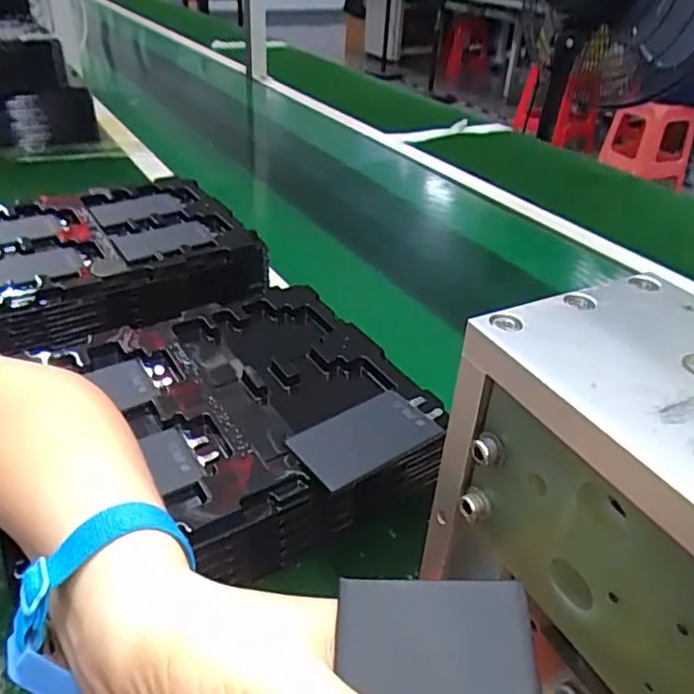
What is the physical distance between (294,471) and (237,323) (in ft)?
0.605

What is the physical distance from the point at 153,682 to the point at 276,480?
208mm

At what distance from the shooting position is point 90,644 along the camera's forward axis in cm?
18.5

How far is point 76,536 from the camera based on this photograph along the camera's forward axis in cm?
21.5

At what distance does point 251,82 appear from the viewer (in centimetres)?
165.2

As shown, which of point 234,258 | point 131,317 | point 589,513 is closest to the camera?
point 589,513

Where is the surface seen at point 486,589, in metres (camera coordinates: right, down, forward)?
(0.041, 0.071, 0.180)

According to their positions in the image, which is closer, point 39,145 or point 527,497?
point 527,497

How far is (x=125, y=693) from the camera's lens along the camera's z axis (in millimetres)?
170

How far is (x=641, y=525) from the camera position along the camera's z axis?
142mm

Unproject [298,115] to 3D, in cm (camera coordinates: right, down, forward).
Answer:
(-11.5, -55.3, 147.1)

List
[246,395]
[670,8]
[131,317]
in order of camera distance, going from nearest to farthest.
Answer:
[246,395]
[131,317]
[670,8]

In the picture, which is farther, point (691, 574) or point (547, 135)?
point (547, 135)

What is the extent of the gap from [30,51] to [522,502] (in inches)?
47.72

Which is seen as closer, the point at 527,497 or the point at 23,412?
the point at 527,497

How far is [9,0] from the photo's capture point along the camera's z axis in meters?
1.355

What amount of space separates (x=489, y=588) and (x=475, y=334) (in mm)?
74

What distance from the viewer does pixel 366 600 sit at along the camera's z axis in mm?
186

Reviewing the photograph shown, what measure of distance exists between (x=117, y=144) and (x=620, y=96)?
1.083 metres

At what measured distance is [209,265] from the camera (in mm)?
586

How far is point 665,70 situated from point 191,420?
124.4 centimetres

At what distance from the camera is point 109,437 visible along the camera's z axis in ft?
0.923

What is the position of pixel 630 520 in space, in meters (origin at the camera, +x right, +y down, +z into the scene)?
(0.067, 0.041, 0.145)
